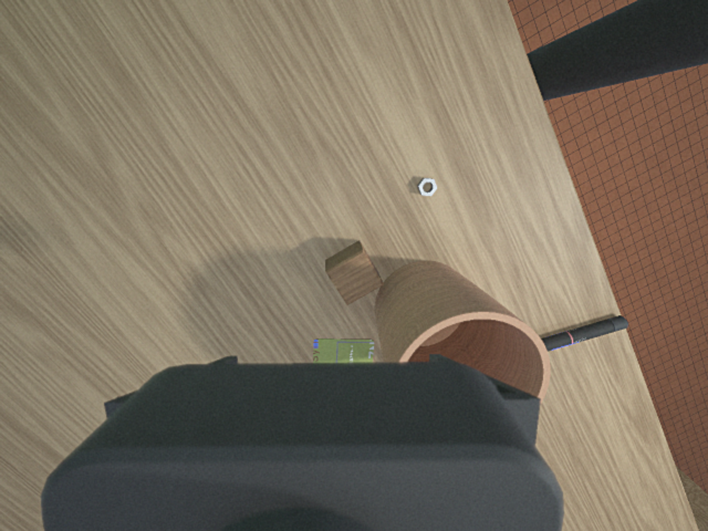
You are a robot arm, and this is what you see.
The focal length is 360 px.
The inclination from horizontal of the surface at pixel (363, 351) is 0°.
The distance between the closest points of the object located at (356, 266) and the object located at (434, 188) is 2.4 inches.
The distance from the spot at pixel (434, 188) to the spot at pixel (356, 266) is 3.4 inches.
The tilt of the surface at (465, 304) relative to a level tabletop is 89°.
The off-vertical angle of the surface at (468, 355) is 3°.
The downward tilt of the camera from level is 72°.
